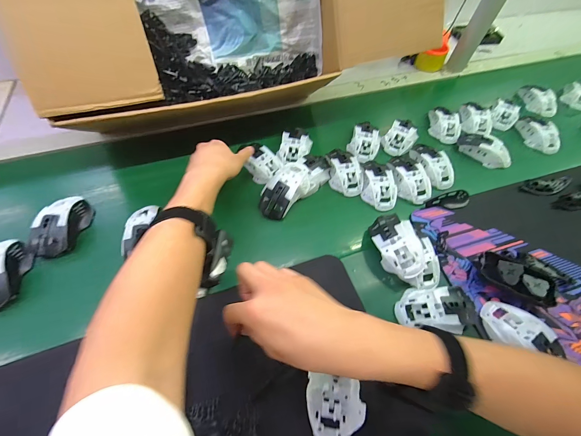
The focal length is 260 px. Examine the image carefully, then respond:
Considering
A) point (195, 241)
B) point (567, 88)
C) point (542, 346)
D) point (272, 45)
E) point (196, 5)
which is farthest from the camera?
point (567, 88)

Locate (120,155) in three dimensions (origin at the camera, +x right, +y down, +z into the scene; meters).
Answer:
(-0.400, -0.148, 0.613)

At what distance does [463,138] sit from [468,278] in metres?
0.347

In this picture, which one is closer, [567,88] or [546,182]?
[546,182]

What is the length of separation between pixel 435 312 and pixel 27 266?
626 millimetres

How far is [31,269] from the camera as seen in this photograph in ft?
1.356

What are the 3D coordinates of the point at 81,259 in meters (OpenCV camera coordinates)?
(-0.357, 0.070, 0.445)

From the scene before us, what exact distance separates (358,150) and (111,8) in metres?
0.484

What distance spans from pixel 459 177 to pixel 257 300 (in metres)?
0.577

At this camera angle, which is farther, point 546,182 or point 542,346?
point 546,182

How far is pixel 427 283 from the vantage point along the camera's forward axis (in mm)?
421

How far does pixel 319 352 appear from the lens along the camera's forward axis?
23.1cm

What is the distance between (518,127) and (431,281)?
53.2 cm

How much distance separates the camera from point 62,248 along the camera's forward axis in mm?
421

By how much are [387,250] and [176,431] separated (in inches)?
13.50

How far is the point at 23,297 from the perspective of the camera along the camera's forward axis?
401 millimetres

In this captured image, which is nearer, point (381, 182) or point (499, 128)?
point (381, 182)

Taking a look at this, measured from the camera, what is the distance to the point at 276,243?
1.508 ft

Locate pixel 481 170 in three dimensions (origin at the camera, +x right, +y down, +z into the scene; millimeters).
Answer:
(428, -106, 585)

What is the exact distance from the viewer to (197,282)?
25.8cm

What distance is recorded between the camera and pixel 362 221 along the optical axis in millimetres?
491

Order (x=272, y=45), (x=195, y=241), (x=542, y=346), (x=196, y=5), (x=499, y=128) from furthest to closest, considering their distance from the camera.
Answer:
(x=499, y=128) → (x=272, y=45) → (x=196, y=5) → (x=542, y=346) → (x=195, y=241)

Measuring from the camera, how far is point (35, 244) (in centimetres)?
41.4
